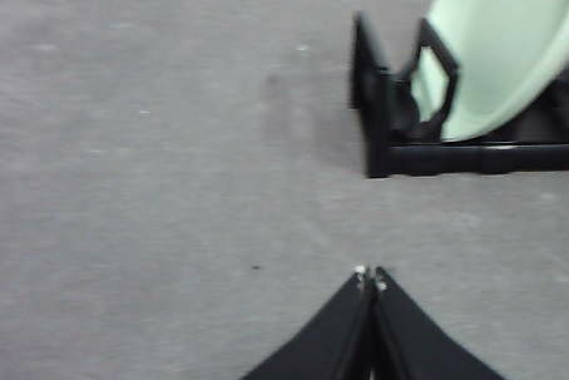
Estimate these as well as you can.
### What is the forward (approach-axis) distance from the jaw tips to the green plate located at (x=518, y=1)? I need it in millimeters. No need to be exact. Reply in plain English.
To be level with the green plate located at (x=518, y=1), the gripper must still advance 302 mm.

### Work out how far left or right the rack located at (x=562, y=152) is from the claw. I need it in millimeters. No need to be exact. Reply in plain English.
The left/right displacement of the rack located at (x=562, y=152) relative to the tool tip is 137 mm to the right.

### Would moving the gripper 100 mm in its pointing direction leave it still before the rack located at (x=562, y=152)?
Yes

### sideways offset the green plate located at (x=518, y=1) vs gripper
I need it in millimeters. No need to be exact. Reply in plain English.
The side-to-side move that centers the gripper on the green plate located at (x=518, y=1) is 104 mm to the right.

